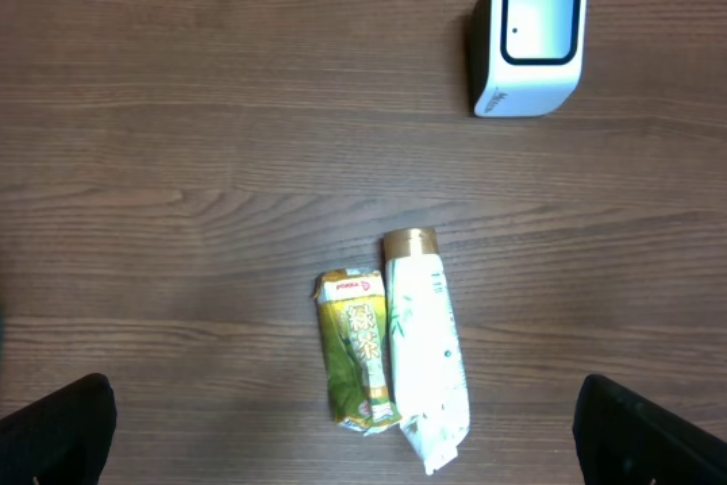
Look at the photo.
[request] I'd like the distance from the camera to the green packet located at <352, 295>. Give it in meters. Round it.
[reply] Depth: 0.37 m.
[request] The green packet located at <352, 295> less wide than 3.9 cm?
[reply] no
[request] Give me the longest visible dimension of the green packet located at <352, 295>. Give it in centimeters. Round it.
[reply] Roughly 14 cm.
